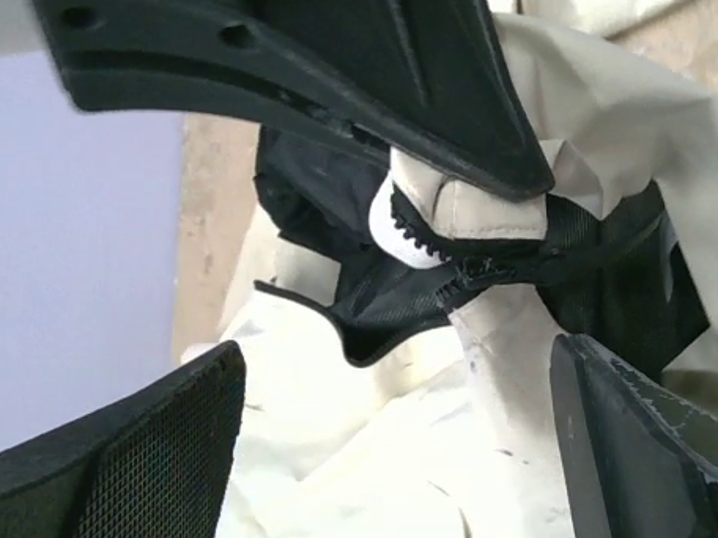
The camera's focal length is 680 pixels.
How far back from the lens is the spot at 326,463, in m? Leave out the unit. 0.488
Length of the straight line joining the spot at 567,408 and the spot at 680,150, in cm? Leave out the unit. 12.9
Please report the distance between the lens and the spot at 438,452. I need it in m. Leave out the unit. 0.403
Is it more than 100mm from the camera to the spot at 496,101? yes
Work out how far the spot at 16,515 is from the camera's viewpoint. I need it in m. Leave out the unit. 0.072
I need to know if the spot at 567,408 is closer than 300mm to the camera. yes
